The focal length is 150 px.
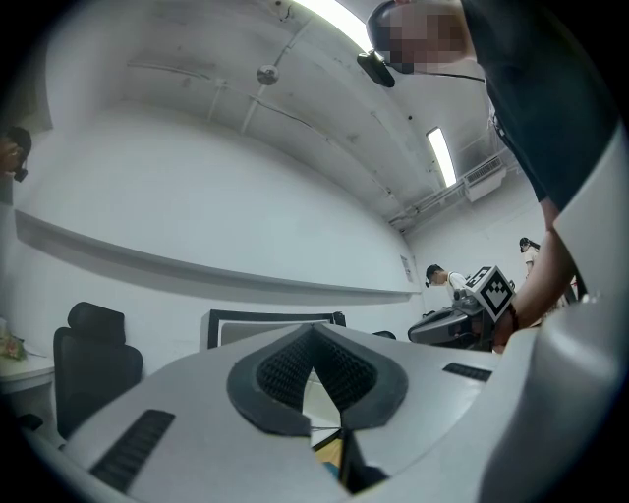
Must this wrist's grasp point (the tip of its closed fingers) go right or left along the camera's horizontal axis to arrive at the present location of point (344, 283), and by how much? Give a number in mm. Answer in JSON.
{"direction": "right", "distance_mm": 290}

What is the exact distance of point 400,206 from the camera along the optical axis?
103.73 inches

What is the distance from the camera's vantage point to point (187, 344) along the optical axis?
56.5cm

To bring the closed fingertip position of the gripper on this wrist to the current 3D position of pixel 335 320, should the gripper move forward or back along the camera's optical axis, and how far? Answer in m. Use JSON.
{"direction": "forward", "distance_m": 0.399}

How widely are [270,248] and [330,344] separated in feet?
3.28

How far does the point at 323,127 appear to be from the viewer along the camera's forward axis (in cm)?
157.2

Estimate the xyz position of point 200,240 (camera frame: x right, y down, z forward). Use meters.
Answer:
(-0.658, -0.065, 0.748)

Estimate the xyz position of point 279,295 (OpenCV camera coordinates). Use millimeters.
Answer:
(-238, 322, 1043)

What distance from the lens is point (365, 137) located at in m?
1.68

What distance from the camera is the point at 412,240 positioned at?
323.4cm

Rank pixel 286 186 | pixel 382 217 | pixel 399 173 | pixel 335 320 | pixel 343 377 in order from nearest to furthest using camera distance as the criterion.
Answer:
pixel 343 377 → pixel 335 320 → pixel 286 186 → pixel 399 173 → pixel 382 217

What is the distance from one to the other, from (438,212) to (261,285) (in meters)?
4.05

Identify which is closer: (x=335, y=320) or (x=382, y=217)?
(x=335, y=320)

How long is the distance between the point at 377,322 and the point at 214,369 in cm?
189.8

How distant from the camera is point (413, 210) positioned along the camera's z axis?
2.77 metres

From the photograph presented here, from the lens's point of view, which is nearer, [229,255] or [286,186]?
[229,255]

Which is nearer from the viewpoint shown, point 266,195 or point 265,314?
point 265,314

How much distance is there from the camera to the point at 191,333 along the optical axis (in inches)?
23.80

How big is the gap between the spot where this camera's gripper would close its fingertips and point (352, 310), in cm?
146.2

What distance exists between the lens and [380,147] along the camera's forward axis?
1804 millimetres

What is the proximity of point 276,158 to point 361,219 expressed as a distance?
4.729 feet

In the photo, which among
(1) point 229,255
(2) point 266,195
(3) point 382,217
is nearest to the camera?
(1) point 229,255

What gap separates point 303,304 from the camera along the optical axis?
112.7cm

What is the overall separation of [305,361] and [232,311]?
28.8 cm

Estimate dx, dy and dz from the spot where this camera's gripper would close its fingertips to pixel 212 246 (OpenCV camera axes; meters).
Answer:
(-0.599, -0.084, 0.676)

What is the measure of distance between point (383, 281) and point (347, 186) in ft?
5.09

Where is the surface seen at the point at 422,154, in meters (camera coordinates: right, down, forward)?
(1.784, -1.574, 1.829)
